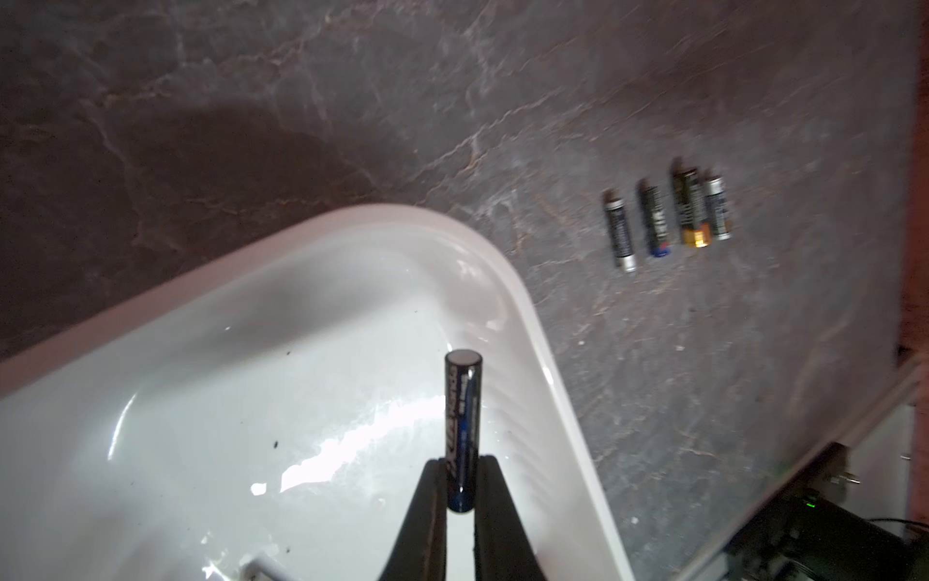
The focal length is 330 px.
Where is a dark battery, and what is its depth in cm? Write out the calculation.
Position in the image: (717, 204)
Opposite edges: (712, 176), (722, 239)
Size in the image = sqrt((722 - 712)^2 + (239 - 176)^2) = 64 px
True size: about 4.4 cm
Depth = focal length * true size / size in the image = 330 * 4.4 / 64 = 22.7 cm
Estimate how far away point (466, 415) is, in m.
0.081
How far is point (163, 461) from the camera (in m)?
0.121
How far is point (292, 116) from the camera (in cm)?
13.0
